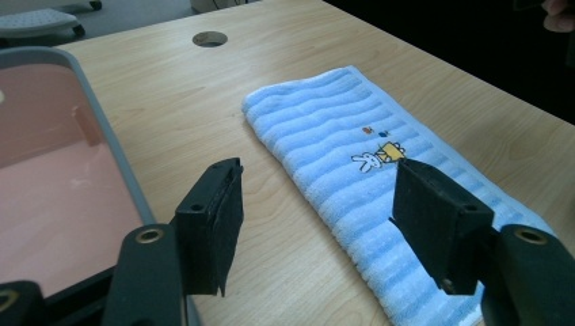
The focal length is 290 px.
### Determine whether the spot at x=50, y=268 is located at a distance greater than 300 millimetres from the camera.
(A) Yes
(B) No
(B) No

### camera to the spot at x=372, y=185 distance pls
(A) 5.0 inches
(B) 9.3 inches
(B) 9.3 inches

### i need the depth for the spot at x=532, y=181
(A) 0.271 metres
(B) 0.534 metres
(A) 0.271 metres

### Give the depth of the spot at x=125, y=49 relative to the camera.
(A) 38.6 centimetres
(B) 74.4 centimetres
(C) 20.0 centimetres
(A) 38.6 centimetres

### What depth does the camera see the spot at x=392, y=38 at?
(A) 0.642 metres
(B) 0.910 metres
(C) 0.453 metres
(C) 0.453 metres

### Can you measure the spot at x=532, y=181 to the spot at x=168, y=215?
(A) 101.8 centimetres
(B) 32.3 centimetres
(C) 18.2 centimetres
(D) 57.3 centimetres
(B) 32.3 centimetres

